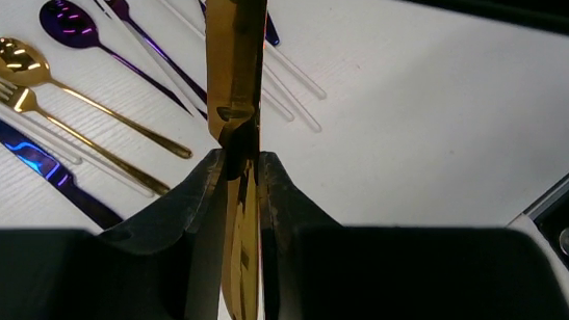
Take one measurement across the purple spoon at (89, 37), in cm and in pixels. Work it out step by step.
Actual size ≈ 14.7 cm
Edge pixels: (42, 6), (176, 95)
Size in pixels = √((176 − 42)² + (95 − 6)²) = 161 px
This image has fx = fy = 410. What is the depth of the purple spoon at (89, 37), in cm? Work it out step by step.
Depth = focal length × actual size ÷ size in pixels = 410 × 14.7 ÷ 161 = 37.4 cm
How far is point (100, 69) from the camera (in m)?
0.392
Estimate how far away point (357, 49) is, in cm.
42.5
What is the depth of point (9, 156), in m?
0.371
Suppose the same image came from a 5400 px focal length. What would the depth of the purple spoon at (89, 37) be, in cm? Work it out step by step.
Depth = focal length × actual size ÷ size in pixels = 5400 × 14.7 ÷ 161 = 493.0 cm
